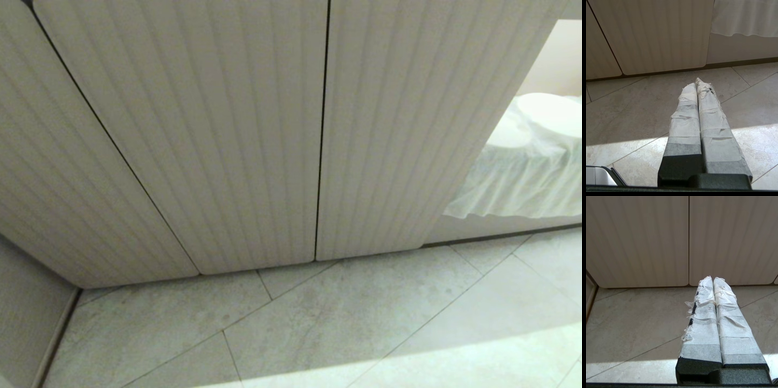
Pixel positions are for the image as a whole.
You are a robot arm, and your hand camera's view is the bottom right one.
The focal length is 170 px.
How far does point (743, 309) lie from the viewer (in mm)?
828

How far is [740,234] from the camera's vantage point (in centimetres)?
58.6

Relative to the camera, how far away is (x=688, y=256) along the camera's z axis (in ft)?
2.223

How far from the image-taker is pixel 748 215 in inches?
20.71

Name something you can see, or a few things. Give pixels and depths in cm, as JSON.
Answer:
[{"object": "floor", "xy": [639, 324], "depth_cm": 79.4}]

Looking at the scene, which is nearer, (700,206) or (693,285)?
(700,206)

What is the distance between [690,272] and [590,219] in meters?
0.406

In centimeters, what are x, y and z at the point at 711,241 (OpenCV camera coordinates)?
(10.6, -18.0, 61.6)

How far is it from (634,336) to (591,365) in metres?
0.187

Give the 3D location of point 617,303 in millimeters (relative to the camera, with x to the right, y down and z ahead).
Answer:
(-306, 56, 854)

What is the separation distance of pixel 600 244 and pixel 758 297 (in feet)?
2.406

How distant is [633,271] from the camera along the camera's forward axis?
29.55 inches

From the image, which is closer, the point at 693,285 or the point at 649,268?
the point at 649,268

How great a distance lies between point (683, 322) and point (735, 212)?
1.633 feet

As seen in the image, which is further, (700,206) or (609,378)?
(609,378)

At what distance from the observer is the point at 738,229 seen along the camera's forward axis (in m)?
0.571

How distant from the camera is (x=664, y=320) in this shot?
80.2 cm

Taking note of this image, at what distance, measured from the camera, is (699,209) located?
51.0 cm
